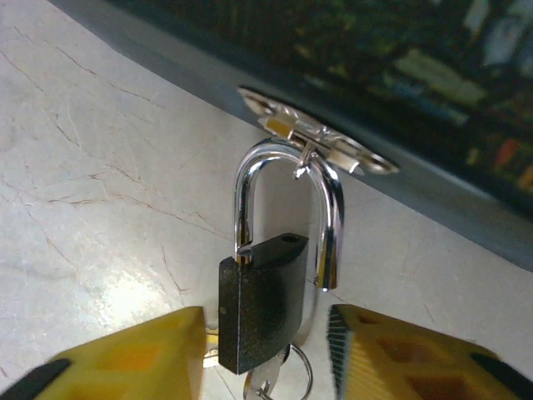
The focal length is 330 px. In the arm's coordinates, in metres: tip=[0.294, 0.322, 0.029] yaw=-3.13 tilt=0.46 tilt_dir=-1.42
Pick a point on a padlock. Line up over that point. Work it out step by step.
Padlock: pixel (262, 311)
Going straight down, the gripper lands at: (267, 324)
Offset right in the picture ≈ -0.001 m
Offset up in the picture ≈ 0.005 m
Picture right, in the arm's axes = (cos(yaw), sin(yaw)) = (cos(-3.13), sin(-3.13)) = (-1.000, -0.012)
Picture up, in the arm's axes = (-sin(yaw), cos(yaw)) = (0.012, -1.000)
Move = offset right × picture right + offset up × picture up = -0.001 × (-1.000, -0.012) + 0.005 × (0.012, -1.000) = (0.001, -0.005) m
Goal = tip + move = (0.294, 0.322) + (0.001, -0.005) = (0.295, 0.317) m
Distance to move = √(0.001² + (-0.005)²) = 0.005 m
Lined up already (within 0.02 m)? 0.005 < 0.02, so yes
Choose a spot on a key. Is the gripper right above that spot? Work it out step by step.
Key: pixel (264, 385)
Going straight down, the gripper lands at: (267, 324)
Offset right in the picture ≈ -0.002 m
Offset up in the picture ≈ -0.025 m
Picture right, in the arm's axes = (cos(yaw), sin(yaw)) = (cos(-3.13), sin(-3.13)) = (-1.000, -0.012)
Picture up, in the arm's axes = (-sin(yaw), cos(yaw)) = (0.012, -1.000)
Move = offset right × picture right + offset up × picture up = -0.002 × (-1.000, -0.012) + (-0.025) × (0.012, -1.000) = (0.002, 0.025) m
Goal = tip + move = (0.294, 0.322) + (0.002, 0.025) = (0.296, 0.347) m
Distance to move = √(0.002² + 0.025²) = 0.025 m
Lined up (within 0.02 m)? 0.025 ≥ 0.02, so no
